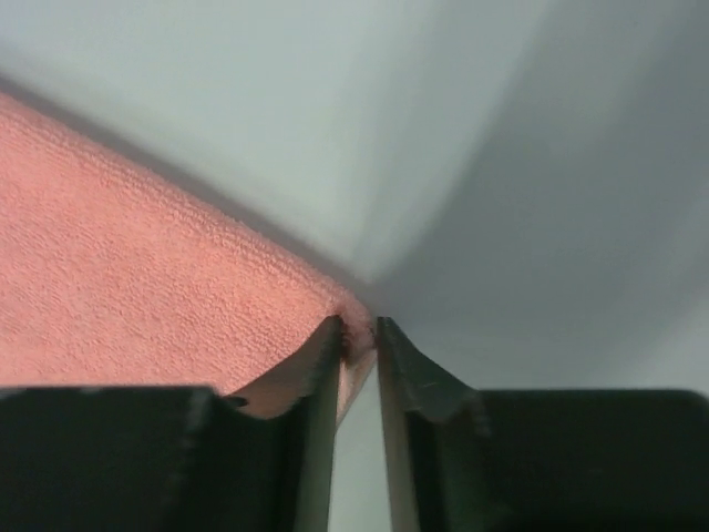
**The spot at pixel (497, 93) and the spot at pixel (122, 273): which one is nearer to the camera?**
The spot at pixel (497, 93)

**Say the depth of the spot at pixel (638, 282). A rough figure will do.**
About 106mm

**Distance of the spot at pixel (452, 214) from the lens? A rough figure will do.**
About 119mm

